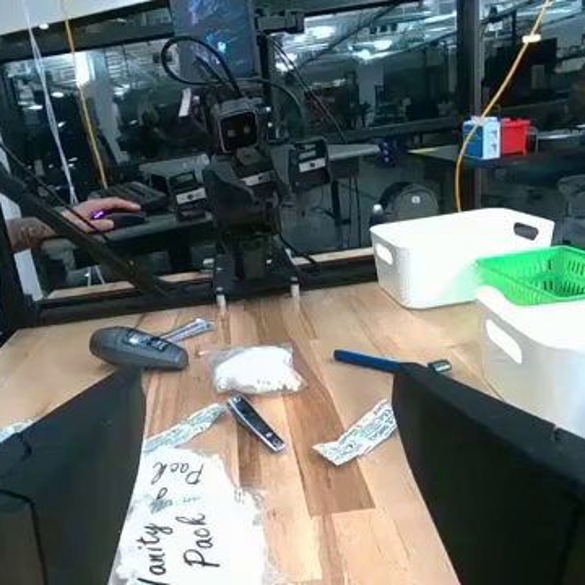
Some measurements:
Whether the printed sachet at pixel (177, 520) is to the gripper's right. no
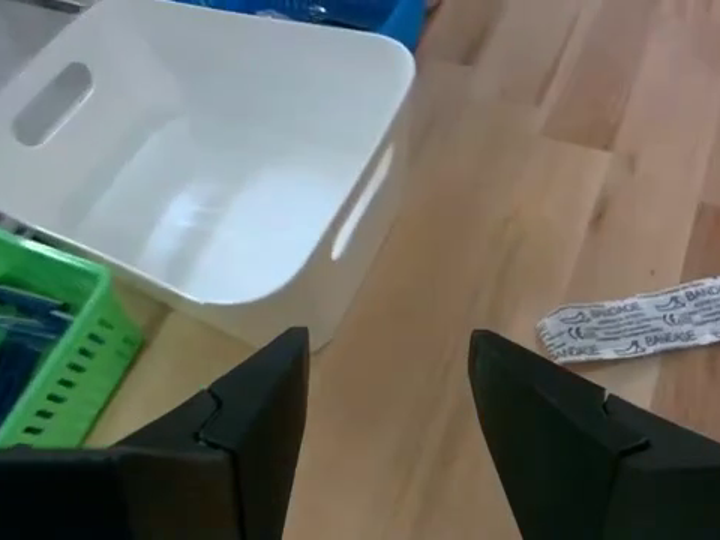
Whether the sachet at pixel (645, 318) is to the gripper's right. yes
